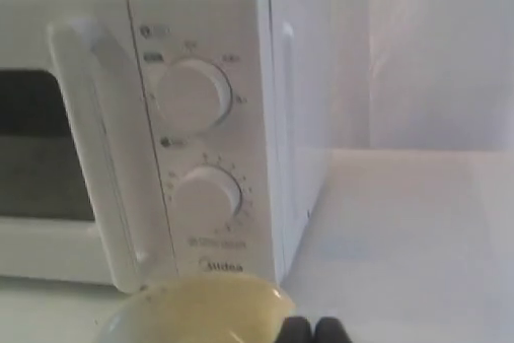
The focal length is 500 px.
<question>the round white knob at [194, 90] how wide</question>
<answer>4.9 centimetres</answer>
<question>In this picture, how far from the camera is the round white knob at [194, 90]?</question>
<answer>31.3 centimetres</answer>
